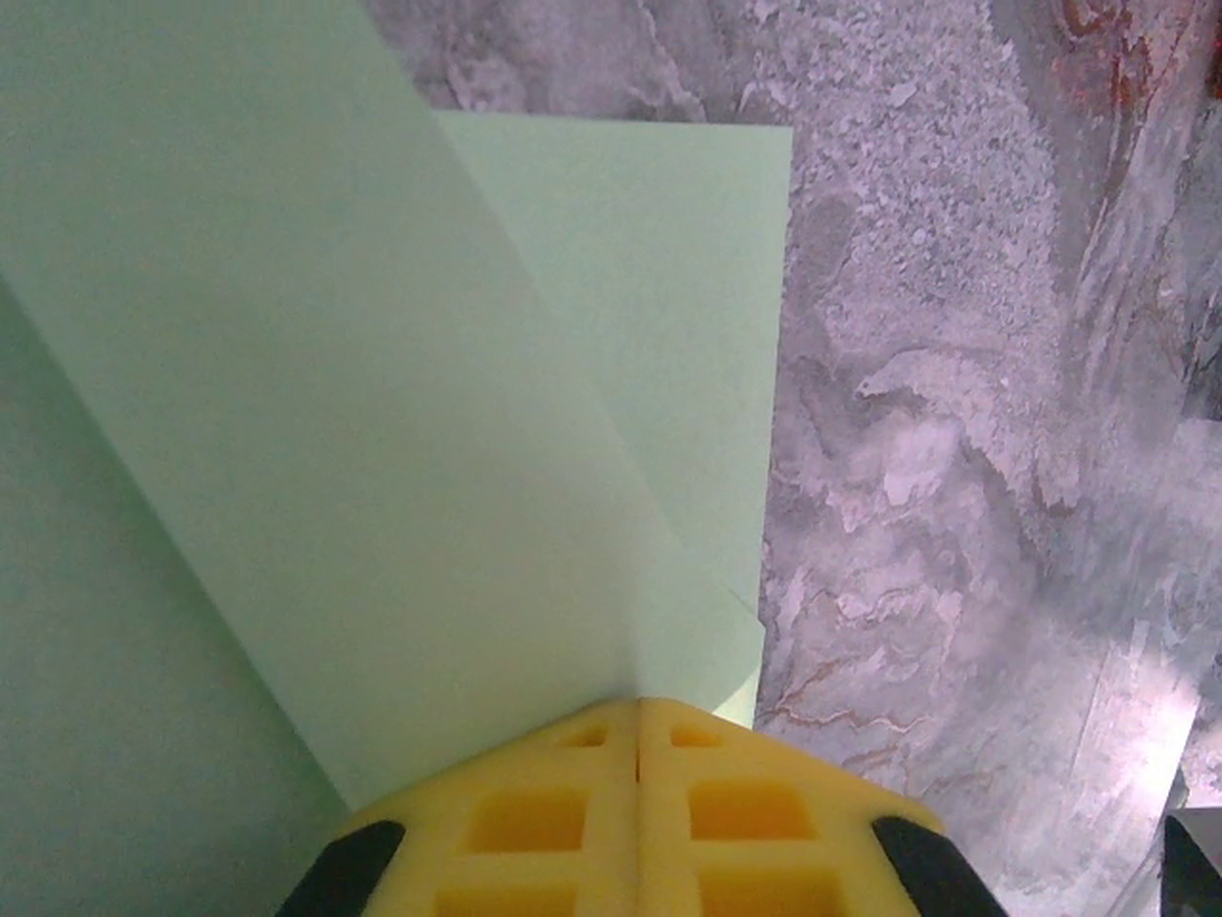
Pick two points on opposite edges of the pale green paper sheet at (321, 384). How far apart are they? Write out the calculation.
Real size ~ 3.4 cm
Edges: (147, 497), (517, 258)
Apparent size = sqrt((517 - 147)**2 + (497 - 258)**2) = 440 px
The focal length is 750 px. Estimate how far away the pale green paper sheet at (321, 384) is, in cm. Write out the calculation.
Depth = focal length * real size / apparent size = 750 * 3.4 / 440 = 5.8 cm
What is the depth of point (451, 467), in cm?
6.6
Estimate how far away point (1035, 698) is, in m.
0.22
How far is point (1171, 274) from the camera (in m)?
0.20
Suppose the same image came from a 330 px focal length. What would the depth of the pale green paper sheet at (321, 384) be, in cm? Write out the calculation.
Depth = focal length * real size / apparent size = 330 * 3.4 / 440 = 2.5 cm
